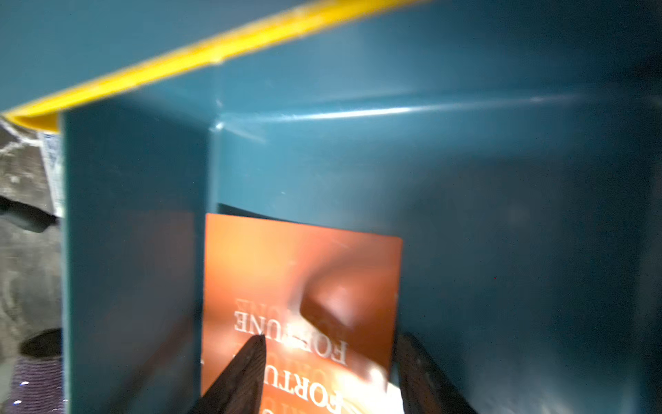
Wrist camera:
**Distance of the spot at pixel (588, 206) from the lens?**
roughly 7.3 centimetres

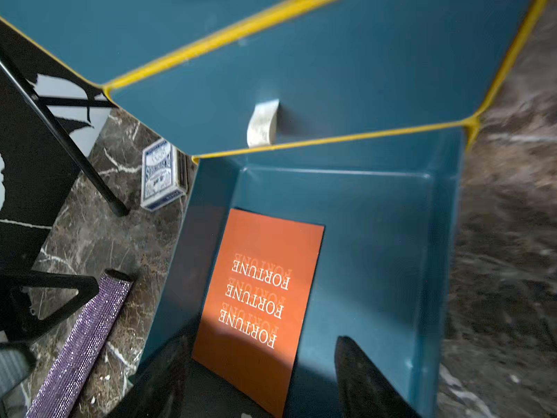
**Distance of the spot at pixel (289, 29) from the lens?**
roughly 8.8 centimetres

